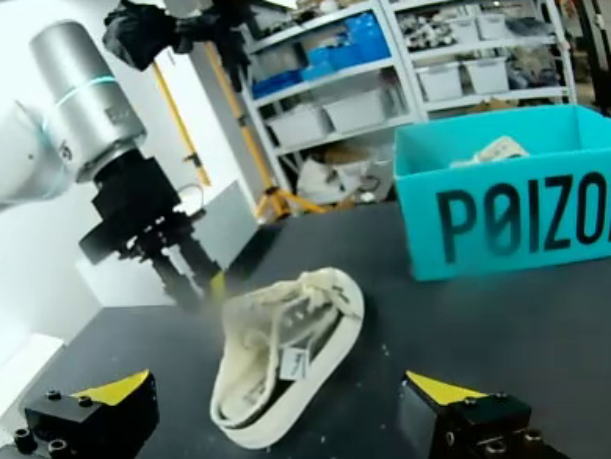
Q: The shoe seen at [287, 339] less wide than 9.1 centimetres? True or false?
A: False.
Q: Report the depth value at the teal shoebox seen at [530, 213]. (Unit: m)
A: About 0.32 metres.
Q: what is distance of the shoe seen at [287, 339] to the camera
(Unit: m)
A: About 0.34 metres.
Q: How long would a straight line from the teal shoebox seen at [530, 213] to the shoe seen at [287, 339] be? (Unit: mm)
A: About 328 millimetres.
